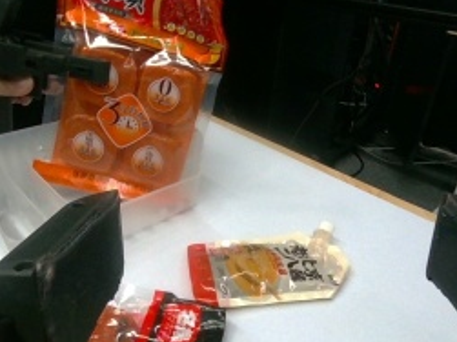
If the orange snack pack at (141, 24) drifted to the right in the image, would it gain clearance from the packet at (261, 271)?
No
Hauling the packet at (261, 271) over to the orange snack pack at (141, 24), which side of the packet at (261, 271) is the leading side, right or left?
Left
